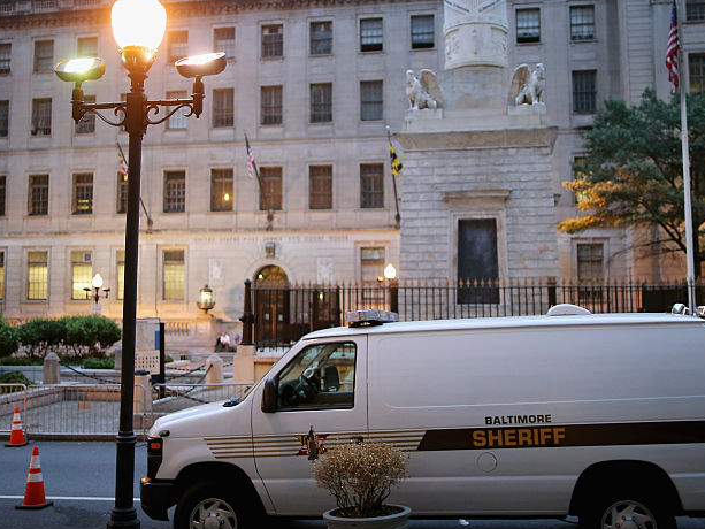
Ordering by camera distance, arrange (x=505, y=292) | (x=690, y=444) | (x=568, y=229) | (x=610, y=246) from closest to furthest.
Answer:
1. (x=690, y=444)
2. (x=505, y=292)
3. (x=568, y=229)
4. (x=610, y=246)

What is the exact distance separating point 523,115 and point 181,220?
92.6ft

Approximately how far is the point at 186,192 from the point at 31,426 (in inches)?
1136

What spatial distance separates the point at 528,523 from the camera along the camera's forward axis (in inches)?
362

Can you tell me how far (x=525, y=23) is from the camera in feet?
144

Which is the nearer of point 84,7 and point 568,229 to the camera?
point 568,229

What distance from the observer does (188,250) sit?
4474 centimetres

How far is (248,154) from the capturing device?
40319mm

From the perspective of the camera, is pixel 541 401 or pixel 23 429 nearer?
pixel 541 401

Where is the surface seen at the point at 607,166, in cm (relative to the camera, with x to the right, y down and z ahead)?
(1162, -448, 3652)

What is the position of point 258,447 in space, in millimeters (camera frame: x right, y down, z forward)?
(-886, 1727, 7758)

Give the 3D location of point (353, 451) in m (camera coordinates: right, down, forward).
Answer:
(0.01, 1.47, 6.44)

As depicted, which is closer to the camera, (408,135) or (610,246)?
(408,135)

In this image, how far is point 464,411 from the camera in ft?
24.6

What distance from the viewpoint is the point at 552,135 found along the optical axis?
20.6 m

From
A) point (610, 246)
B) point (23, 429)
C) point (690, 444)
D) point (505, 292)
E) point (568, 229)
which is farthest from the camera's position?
point (610, 246)

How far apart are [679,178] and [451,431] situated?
29237 mm

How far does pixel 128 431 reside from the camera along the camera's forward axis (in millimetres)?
7228

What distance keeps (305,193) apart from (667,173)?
1898 cm

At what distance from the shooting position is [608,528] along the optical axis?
7.33m

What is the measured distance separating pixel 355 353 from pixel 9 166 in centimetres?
4520

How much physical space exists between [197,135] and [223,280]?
28.0 ft

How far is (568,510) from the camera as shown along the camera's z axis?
7.41 meters
